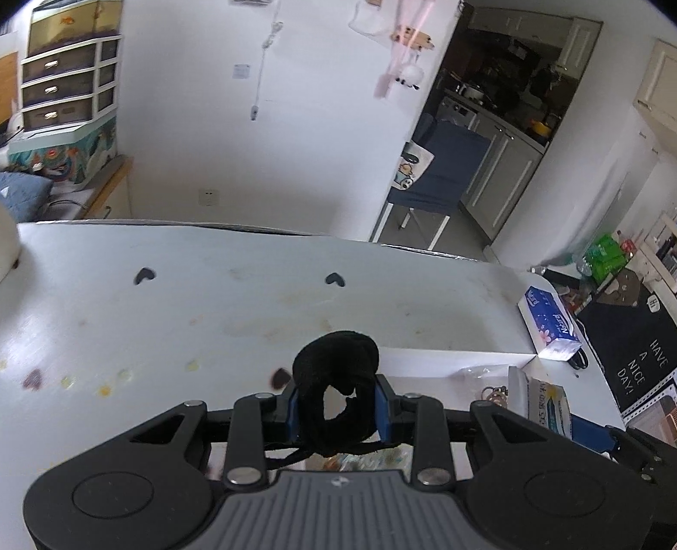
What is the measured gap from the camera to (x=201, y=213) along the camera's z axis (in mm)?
1268

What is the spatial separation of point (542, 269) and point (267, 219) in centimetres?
153.5

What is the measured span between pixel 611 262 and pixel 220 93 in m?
2.097

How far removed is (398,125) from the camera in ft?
3.745

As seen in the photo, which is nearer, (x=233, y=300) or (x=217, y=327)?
(x=217, y=327)

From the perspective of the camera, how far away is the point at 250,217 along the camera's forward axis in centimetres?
133.3

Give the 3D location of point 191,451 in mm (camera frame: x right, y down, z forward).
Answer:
(-38, 44, 67)

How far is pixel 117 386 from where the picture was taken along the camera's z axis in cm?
24.7

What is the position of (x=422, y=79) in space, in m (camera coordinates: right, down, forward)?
(0.296, -0.709, 0.972)

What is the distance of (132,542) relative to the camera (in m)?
0.031

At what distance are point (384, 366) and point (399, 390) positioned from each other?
3.4 cm

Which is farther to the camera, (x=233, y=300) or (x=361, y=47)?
(x=361, y=47)

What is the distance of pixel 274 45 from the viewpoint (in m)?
0.864

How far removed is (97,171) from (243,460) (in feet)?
3.980

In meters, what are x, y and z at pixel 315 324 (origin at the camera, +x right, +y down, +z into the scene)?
(-0.028, 0.058, 0.375)

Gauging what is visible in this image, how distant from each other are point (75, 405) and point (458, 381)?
0.430 m

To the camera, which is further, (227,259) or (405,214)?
(405,214)

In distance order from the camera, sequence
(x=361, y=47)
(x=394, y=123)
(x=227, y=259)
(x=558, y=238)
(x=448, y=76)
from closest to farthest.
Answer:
1. (x=227, y=259)
2. (x=361, y=47)
3. (x=394, y=123)
4. (x=558, y=238)
5. (x=448, y=76)

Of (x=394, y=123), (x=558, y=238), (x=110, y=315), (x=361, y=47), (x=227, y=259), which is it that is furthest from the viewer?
(x=558, y=238)

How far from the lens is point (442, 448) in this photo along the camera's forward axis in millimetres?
67

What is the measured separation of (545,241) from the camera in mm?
1611

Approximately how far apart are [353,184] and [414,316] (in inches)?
38.70

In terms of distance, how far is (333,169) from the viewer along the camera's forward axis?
124.2 cm
